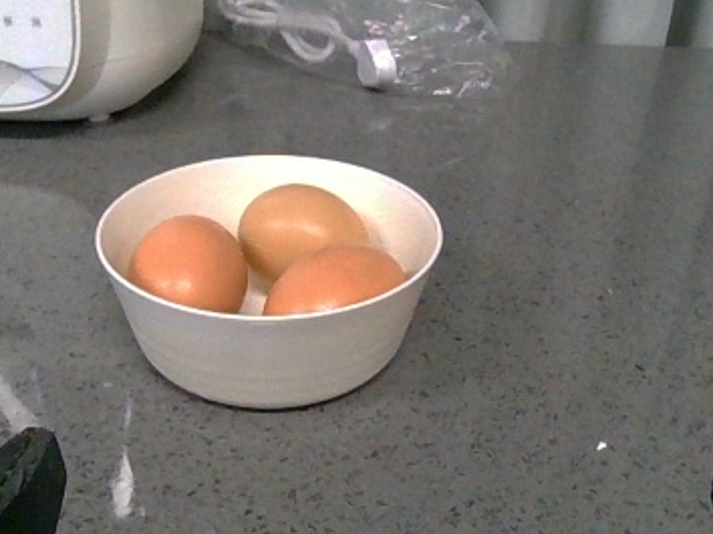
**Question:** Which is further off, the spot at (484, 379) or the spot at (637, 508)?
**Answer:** The spot at (484, 379).

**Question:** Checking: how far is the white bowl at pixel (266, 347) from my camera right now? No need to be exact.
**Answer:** Approximately 24 centimetres.

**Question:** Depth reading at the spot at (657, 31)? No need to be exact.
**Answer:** Approximately 69 centimetres.

